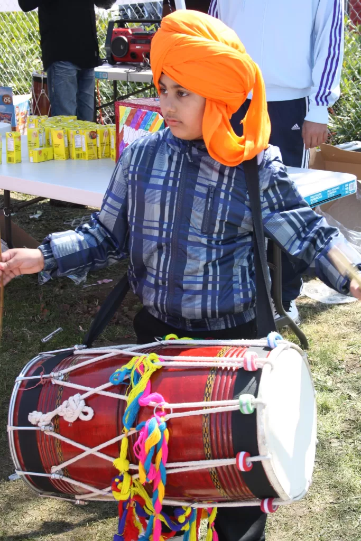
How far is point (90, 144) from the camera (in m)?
3.412
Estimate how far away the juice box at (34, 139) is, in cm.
338.3
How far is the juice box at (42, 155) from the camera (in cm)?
337.3
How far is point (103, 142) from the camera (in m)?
3.461
